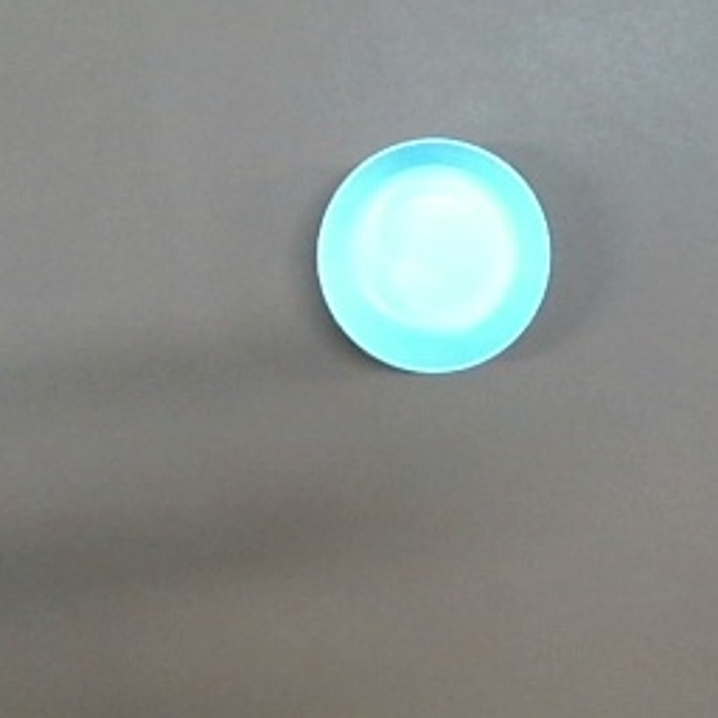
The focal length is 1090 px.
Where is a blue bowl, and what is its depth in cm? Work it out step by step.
Location: (438, 256)
Endpoints: (315, 256), (551, 256)
Size in the image = 551 - 315 = 236 px
Real size ≈ 12.5 cm
Depth = focal length × real size / size in the image = 1090 × 12.5 / 236 = 57.7 cm
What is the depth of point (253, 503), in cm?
63.2
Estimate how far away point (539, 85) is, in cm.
58.3
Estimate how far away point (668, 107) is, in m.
0.583
